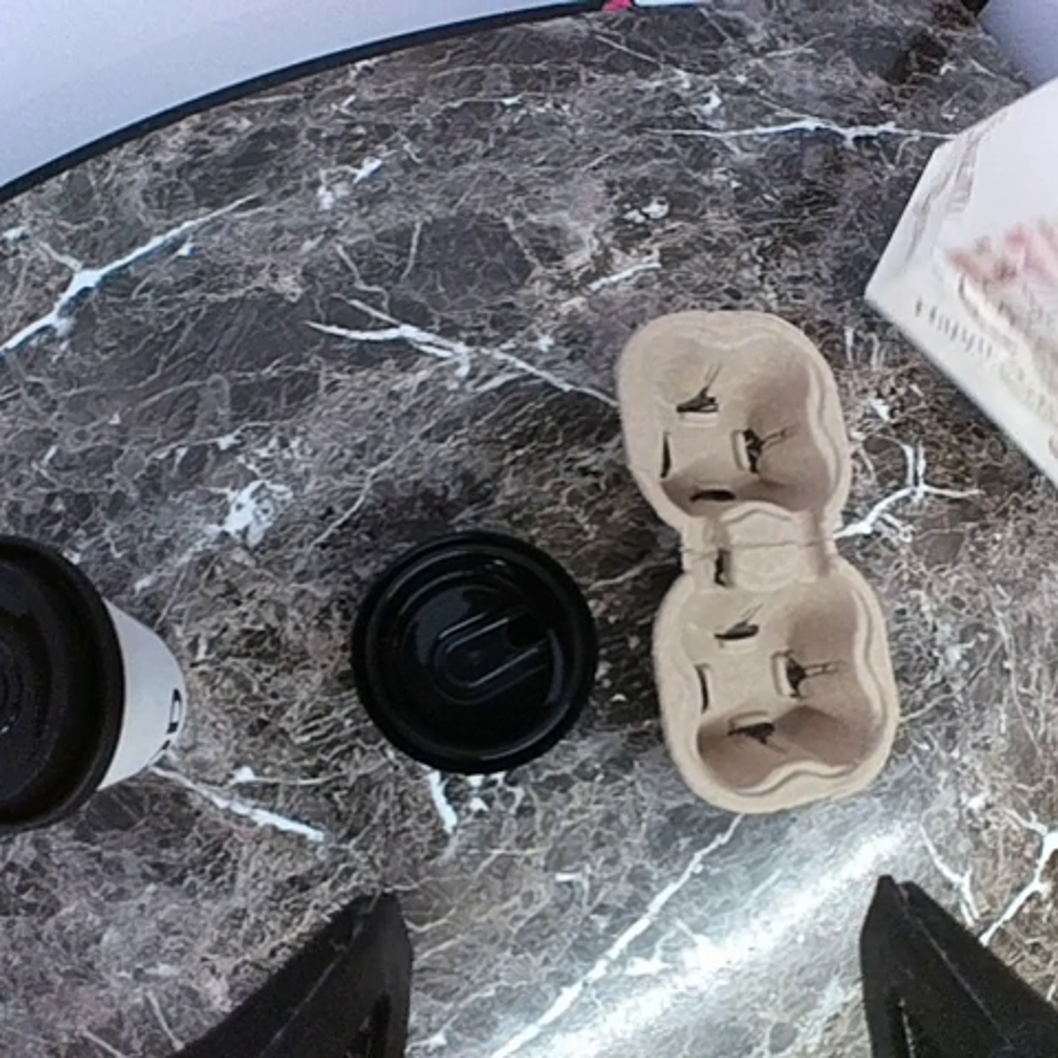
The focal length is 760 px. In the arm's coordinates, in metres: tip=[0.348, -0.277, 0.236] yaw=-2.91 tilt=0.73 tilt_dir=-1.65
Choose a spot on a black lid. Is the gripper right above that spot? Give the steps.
Black lid: pixel (474, 633)
Where the gripper would land: (493, 803)
Offset right in the image ≈ -0.010 m
Offset up in the image ≈ 0.067 m
Image right, in the arm's axes = (cos(yaw), sin(yaw)) = (cos(-2.91), sin(-2.91)) = (-0.973, -0.230)
Image up, in the arm's axes = (-sin(yaw), cos(yaw)) = (0.230, -0.973)
Move = offset right × image right + offset up × image up = -0.010 × (-0.973, -0.230) + 0.067 × (0.230, -0.973) = (0.025, -0.063) m
New position = tip + move = (0.348, -0.277) + (0.025, -0.063) = (0.373, -0.340) m
Distance to move = √(0.025² + (-0.063)²) = 0.068 m
Lined up (within 0.02 m)? 0.068 ≥ 0.02, so no
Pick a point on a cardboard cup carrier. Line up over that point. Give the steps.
Cardboard cup carrier: pixel (779, 699)
Where the gripper would land: (493, 803)
Offset right in the image ≈ 0.129 m
Offset up in the image ≈ 0.043 m
Image right, in the arm's axes = (cos(yaw), sin(yaw)) = (cos(-2.91), sin(-2.91)) = (-0.973, -0.230)
Image up, in the arm's axes = (-sin(yaw), cos(yaw)) = (0.230, -0.973)
Move = offset right × image right + offset up × image up = 0.129 × (-0.973, -0.230) + 0.043 × (0.230, -0.973) = (-0.116, -0.072) m
New position = tip + move = (0.348, -0.277) + (-0.116, -0.072) = (0.232, -0.349) m
Distance to move = √((-0.116)² + (-0.072)²) = 0.137 m
Lined up before moving (within 0.02 m)? 0.137 ≥ 0.02, so no
